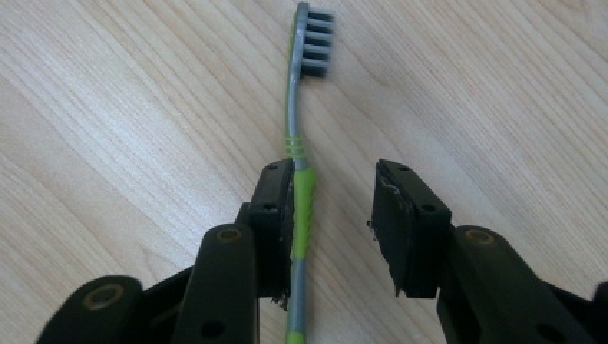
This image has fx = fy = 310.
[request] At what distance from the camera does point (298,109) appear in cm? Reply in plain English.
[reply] The camera is 13.9 centimeters from point (298,109).
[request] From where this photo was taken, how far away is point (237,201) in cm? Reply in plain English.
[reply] Somewhere near 13.9 centimeters.
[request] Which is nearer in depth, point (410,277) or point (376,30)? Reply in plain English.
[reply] Point (410,277), by the look of it.
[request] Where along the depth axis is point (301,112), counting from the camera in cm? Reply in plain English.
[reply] Close to 13.9 centimeters.
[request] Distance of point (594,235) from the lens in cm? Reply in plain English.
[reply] It's about 15.0 centimeters away.
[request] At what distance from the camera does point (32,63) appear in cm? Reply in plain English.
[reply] Around 13.1 centimeters.
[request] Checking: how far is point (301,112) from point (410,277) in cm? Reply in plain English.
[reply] I get 8.6 centimeters.
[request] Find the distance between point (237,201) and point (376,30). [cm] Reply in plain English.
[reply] Around 9.9 centimeters, point to point.
